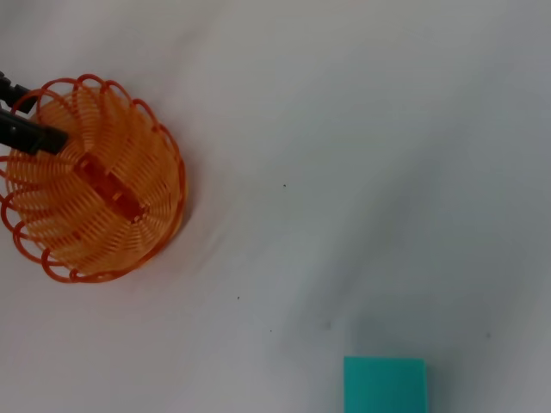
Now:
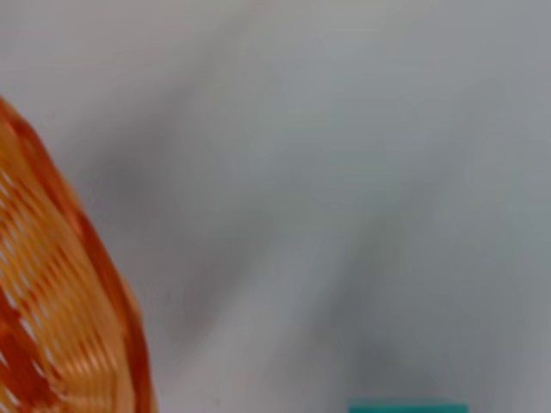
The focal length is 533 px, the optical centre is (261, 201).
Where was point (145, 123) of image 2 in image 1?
[156, 64]
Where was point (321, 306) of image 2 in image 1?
[325, 217]
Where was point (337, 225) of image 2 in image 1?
[337, 144]
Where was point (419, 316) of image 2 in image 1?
[414, 219]
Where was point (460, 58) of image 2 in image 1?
out of view
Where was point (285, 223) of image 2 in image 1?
[289, 145]
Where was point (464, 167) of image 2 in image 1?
[452, 81]
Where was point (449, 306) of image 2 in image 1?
[441, 208]
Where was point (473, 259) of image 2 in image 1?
[462, 164]
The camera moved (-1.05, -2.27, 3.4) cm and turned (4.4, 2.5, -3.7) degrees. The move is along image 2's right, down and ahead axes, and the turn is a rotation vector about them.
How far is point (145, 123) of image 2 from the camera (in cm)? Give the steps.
Match in image 1: (156, 64)
Lens distortion: small
Without the rotation = (156, 64) rotated by (-4.4, -2.5, 3.7) degrees = (141, 99)
Disparity in y = 99 - 123 = -24 px
Pixels from centre = 99 - 201 = -102 px
Depth = (focal length * move down - pixels from centre * move ahead) / disparity = (533 * (-2.27) - (-102) * 3.4) / (-24) = (-1209.91 - (-346.8)) / (-24) = -863.11 / (-24) = 36.0 cm
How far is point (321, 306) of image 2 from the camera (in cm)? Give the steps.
Match in image 1: (325, 217)
Lens distortion: small
Without the rotation = (325, 217) rotated by (-4.4, -2.5, 3.7) degrees = (299, 261)
Disparity in y = 261 - 306 = -45 px
Pixels from centre = 261 - 201 = 60 px
Depth = (focal length * move down - pixels from centre * move ahead) / disparity = (533 * (-2.27) - 60 * 3.4) / (-45) = (-1209.91 - 204) / (-45) = -1413.91 / (-45) = 31.4 cm
